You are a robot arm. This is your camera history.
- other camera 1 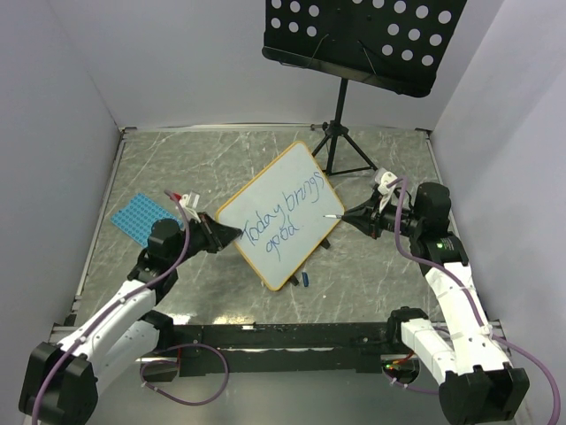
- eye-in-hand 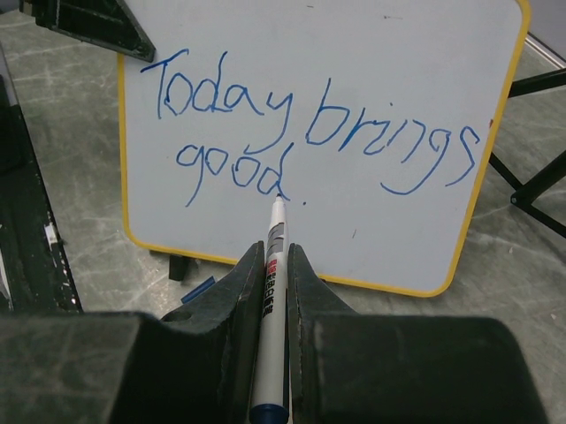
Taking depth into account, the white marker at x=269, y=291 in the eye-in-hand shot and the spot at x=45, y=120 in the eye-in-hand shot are 53.4 cm apart.
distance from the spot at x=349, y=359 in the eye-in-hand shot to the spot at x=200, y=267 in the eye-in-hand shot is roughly 38.4 cm
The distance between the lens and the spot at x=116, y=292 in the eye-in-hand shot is 38.6 cm.
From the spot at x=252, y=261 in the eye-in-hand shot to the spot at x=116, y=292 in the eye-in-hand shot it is 32.6 cm.
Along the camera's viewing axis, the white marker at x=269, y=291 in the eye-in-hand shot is 12.1 cm out.
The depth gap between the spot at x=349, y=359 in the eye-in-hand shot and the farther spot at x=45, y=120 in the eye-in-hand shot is 46.5 cm.
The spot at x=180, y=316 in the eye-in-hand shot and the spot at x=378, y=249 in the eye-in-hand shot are 29.1 cm apart.
